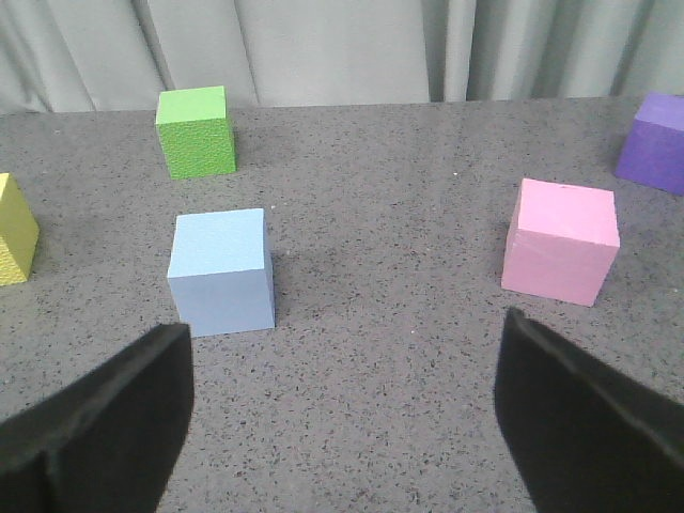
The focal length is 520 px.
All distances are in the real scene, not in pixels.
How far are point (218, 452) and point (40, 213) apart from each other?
0.294 metres

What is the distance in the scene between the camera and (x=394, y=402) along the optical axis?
321 mm

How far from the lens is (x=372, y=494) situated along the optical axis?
281 millimetres

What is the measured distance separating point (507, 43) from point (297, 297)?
1.268 ft

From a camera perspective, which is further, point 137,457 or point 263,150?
point 263,150

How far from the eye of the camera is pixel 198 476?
0.290 meters

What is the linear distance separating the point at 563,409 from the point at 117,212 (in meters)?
0.449

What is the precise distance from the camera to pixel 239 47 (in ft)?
1.832

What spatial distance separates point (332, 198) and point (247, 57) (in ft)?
0.690

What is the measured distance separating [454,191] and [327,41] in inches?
8.80

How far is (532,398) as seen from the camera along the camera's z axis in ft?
0.312

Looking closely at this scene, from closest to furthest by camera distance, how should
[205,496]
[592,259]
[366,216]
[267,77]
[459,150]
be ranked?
[205,496]
[592,259]
[366,216]
[459,150]
[267,77]

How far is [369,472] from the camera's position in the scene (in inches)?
11.39

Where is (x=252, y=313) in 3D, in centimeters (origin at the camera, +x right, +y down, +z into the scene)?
(-6.0, 5.4, 35.2)

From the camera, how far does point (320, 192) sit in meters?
0.480

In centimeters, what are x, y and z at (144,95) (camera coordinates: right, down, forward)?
(-22.3, -15.4, 59.4)

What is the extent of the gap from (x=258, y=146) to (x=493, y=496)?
38.5 centimetres

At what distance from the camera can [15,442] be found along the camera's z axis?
6.4 cm

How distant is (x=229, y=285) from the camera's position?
13.01 inches

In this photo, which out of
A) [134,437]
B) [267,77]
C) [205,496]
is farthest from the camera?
[267,77]

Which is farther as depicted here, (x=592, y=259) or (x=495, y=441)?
(x=592, y=259)

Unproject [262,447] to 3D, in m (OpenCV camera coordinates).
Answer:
(-0.046, 0.123, 0.302)
